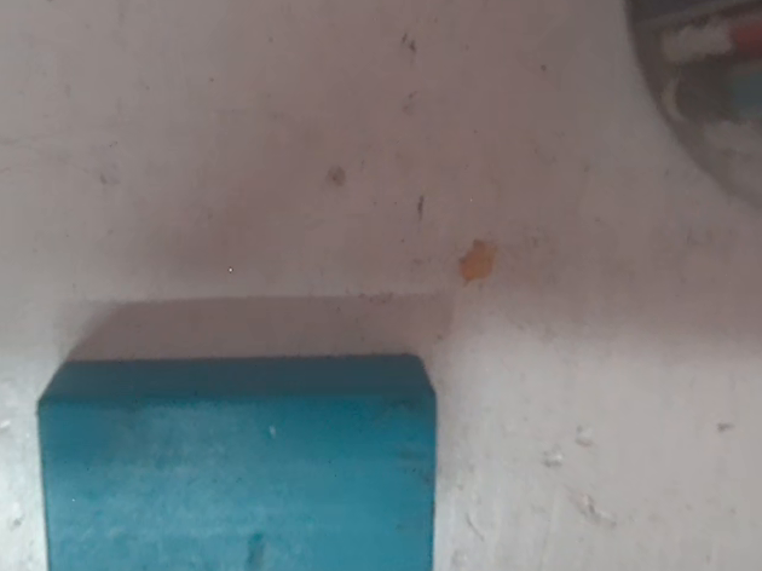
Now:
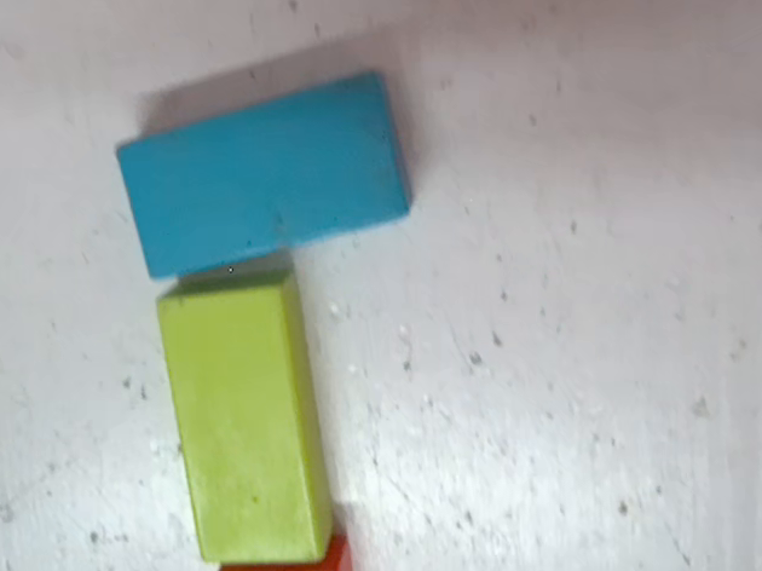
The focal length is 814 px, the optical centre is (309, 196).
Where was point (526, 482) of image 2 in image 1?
out of view
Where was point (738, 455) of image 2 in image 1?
out of view
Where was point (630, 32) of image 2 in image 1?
out of view
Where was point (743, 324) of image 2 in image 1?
out of view
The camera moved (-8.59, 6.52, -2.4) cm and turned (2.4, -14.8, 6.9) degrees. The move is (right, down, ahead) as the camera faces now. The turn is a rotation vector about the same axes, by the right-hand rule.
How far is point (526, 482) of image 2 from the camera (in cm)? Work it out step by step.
Match in image 1: out of view, so can't triangulate
Estimated depth ≈ 18.7 cm
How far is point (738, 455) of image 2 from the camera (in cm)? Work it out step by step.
Match in image 1: out of view, so can't triangulate
Estimated depth ≈ 17.6 cm
